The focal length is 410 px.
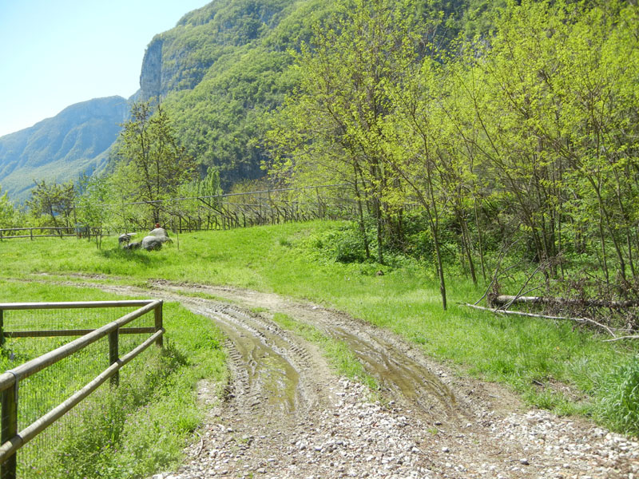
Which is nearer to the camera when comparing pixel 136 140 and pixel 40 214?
pixel 136 140

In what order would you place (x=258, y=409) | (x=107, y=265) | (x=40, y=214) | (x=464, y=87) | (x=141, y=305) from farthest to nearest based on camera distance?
(x=40, y=214), (x=107, y=265), (x=464, y=87), (x=141, y=305), (x=258, y=409)

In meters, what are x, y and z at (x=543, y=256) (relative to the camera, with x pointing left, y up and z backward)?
(-6.18, -0.47, -11.19)

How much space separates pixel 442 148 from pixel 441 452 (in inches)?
333

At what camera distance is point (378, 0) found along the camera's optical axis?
16.7 meters

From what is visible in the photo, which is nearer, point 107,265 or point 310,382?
point 310,382

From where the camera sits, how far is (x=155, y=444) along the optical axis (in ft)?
14.8

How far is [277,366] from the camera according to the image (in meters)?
7.46

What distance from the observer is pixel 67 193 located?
5662 centimetres

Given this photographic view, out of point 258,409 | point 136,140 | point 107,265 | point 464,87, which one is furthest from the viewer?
point 136,140

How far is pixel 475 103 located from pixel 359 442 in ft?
27.8

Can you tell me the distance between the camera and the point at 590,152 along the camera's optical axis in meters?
10.7

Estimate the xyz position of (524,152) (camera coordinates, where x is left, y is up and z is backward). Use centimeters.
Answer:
(-569, 243, -1126)

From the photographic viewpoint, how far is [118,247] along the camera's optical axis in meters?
21.1

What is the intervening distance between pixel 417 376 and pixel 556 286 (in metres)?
4.11

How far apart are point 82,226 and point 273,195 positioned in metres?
12.2

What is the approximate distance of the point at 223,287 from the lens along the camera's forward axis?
49.3ft

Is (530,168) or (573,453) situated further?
(530,168)

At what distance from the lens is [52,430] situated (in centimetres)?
406

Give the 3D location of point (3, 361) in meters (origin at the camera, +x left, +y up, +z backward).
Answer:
(5.11, -1.97, -6.56)

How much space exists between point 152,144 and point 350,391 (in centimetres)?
3455

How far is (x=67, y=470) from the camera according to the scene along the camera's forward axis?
12.5 feet

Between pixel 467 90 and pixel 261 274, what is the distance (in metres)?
10.4
